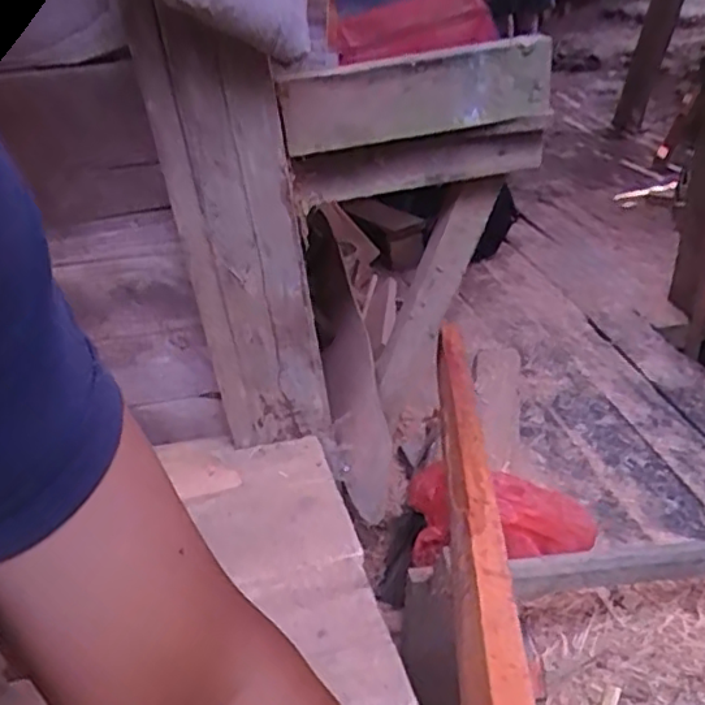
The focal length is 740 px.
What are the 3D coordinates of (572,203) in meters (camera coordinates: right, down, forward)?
(0.793, -0.536, 2.657)

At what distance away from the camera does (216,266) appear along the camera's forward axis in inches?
31.21

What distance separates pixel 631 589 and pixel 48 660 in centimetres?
80.9

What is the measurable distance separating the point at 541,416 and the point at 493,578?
3.062 feet

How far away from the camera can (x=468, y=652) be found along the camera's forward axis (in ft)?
1.99

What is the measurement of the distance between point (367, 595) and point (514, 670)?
0.599 ft

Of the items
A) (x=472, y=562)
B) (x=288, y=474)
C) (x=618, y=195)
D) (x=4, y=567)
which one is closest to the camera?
(x=4, y=567)

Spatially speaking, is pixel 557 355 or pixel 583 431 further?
pixel 557 355

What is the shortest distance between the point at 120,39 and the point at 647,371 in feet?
4.76

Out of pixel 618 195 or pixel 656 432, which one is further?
pixel 618 195

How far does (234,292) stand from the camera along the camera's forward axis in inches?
31.85

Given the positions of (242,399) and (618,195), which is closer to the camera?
(242,399)

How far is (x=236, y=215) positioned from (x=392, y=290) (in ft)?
3.11

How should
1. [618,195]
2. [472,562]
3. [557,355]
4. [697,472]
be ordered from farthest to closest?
[618,195], [557,355], [697,472], [472,562]

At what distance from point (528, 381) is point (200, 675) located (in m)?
1.51

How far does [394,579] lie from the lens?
3.655 feet

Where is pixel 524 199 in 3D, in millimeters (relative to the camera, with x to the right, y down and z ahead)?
(653, -579, 2796)

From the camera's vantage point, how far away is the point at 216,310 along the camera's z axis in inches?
32.30

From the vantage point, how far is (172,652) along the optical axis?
25.6 centimetres

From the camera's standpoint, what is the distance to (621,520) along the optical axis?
1317 mm

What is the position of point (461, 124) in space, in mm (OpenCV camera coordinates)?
(122, -256, 828)

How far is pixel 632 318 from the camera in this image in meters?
1.93

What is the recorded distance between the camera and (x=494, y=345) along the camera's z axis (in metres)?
1.77
